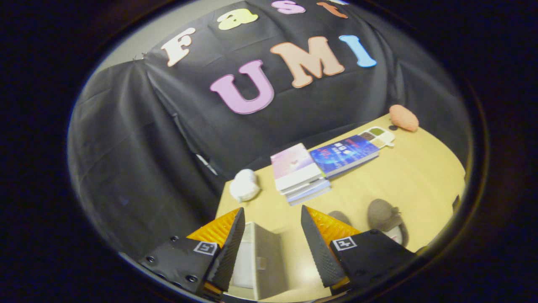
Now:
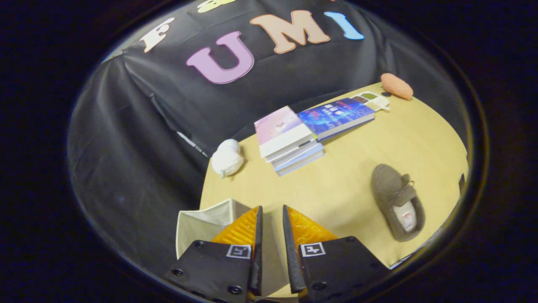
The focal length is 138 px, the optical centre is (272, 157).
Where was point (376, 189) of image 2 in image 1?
[369, 219]
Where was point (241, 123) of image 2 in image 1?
[258, 153]
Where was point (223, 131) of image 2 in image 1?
[241, 160]
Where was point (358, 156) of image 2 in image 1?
[359, 191]
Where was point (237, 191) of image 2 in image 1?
[251, 214]
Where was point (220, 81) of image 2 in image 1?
[242, 111]
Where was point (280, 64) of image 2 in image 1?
[297, 96]
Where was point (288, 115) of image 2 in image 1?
[302, 153]
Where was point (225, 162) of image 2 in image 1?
[243, 190]
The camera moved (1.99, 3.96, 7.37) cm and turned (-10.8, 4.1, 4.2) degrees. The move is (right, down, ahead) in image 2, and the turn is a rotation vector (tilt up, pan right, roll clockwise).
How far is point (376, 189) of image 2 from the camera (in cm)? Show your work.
Match in image 1: (369, 219)
Lens distortion: too large to triangulate
Depth by eye ≈ 24.6 cm
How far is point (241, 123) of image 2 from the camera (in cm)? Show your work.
Match in image 1: (258, 153)
Lens distortion: too large to triangulate
Depth by eye ≈ 76.1 cm
